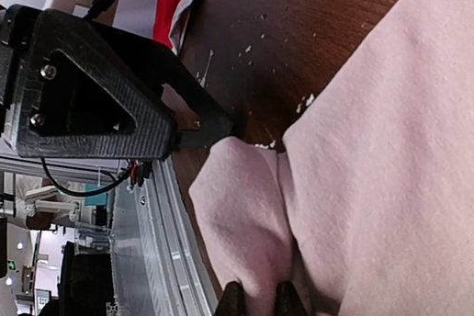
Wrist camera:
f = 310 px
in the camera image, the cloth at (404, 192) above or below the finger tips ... above
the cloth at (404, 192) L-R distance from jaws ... 3.1 cm to the right
